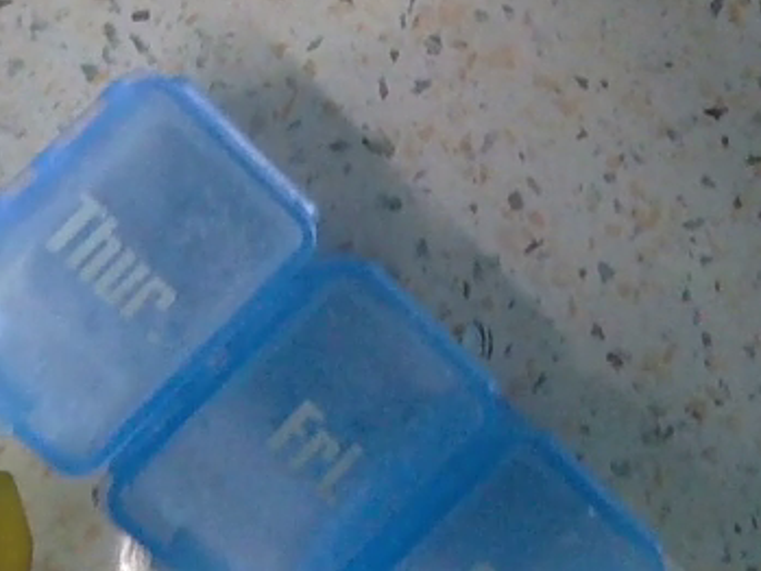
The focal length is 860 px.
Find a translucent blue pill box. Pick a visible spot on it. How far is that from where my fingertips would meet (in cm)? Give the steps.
Where the fingertips would meet: at (447, 513), depth ≈ 9.3 cm
Translucent blue pill box: at (323, 471), depth ≈ 10.0 cm
Ahead = object depth − fingertip depth = 10.0 − 9.3 = 0.7 cm
Right of the fingertips ≈ -1.4 cm
Down from the fingertips ≈ -0.2 cm
Total distance = √(ahead² + right² + down²) = √(0.7² + (-1.4)² + (-0.2)²) = 1.6 cm
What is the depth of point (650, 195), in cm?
12.1
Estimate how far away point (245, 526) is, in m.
0.10
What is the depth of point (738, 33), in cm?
12.3
